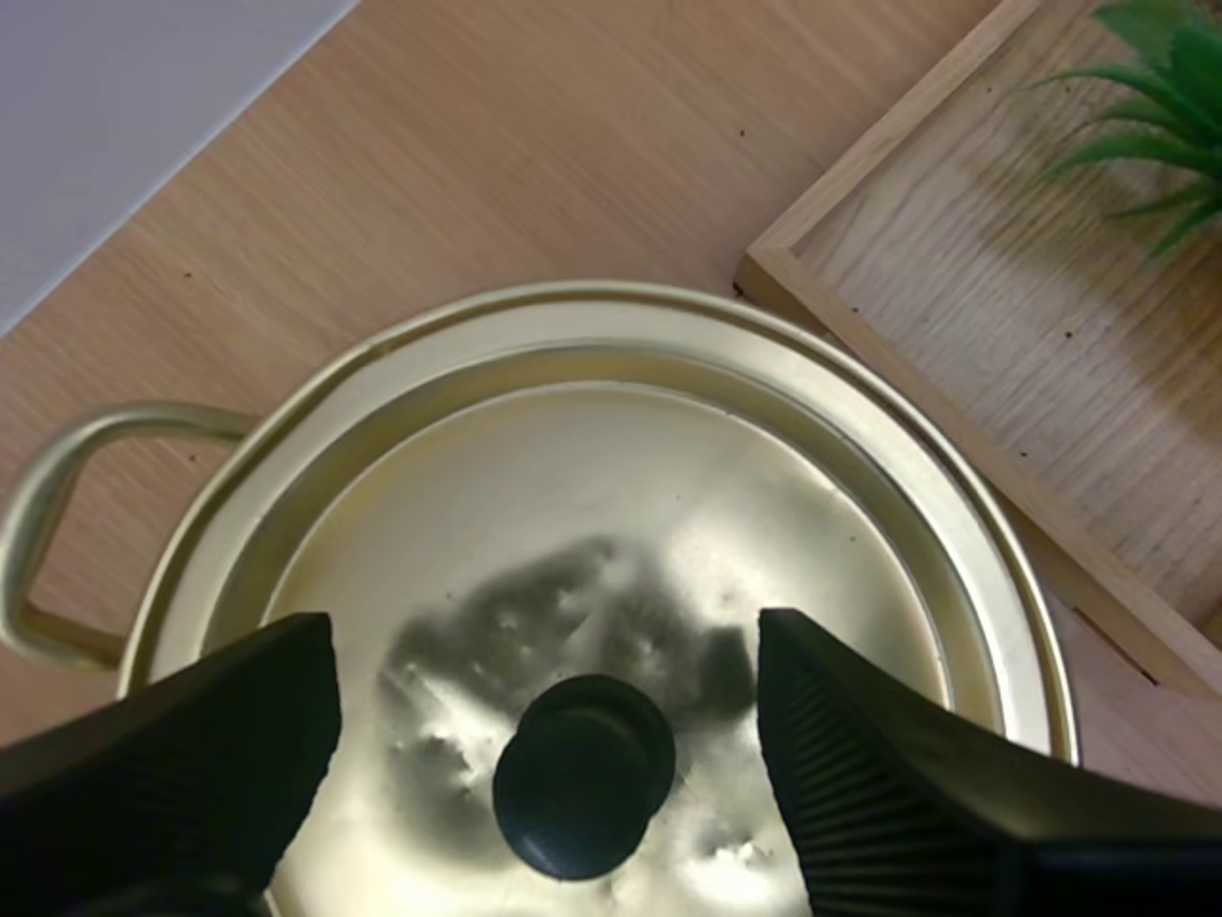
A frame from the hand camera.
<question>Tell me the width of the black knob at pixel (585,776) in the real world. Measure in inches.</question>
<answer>About 0.9 in.</answer>
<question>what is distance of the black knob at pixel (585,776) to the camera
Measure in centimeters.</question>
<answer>About 10.4 cm.</answer>
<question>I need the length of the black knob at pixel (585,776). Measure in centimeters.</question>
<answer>About 3.2 cm.</answer>
